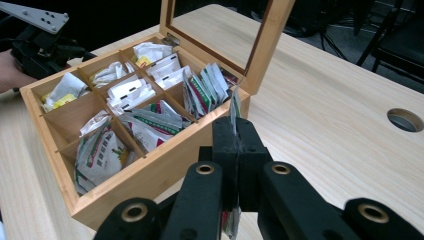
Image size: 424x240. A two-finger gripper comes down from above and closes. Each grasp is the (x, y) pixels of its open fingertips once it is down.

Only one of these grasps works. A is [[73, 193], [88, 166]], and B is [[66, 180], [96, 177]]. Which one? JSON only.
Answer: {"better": "B", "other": "finger_hits_object"}

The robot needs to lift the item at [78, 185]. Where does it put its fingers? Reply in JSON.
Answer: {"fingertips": [[61, 162], [102, 173]]}

